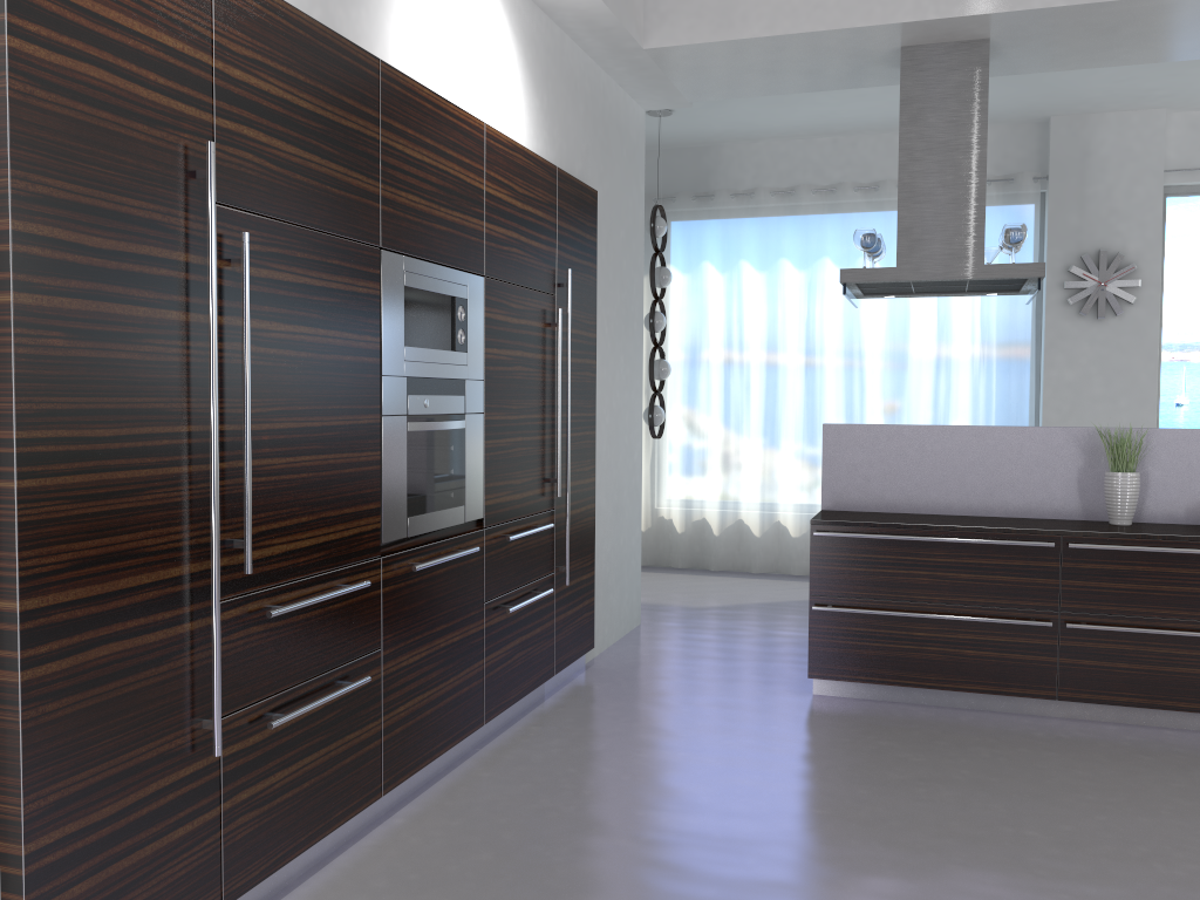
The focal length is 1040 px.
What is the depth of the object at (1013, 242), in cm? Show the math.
Edges: (1024, 223), (1009, 256)
True span ≈ 18.4 cm
Span in pixels = √((1024 - 1009)² + (256 - 223)²) = 36 px
Distance from the camera = focal length × true span / span in pixels = 1040 × 18.4 / 36 = 531.6 cm
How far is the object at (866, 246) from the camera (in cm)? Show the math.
Edges: (867, 229), (867, 268)
True span ≈ 20.6 cm
Span in pixels = 268 - 229 = 39 px
Distance from the camera = focal length × true span / span in pixels = 1040 × 20.6 / 39 = 549.3 cm
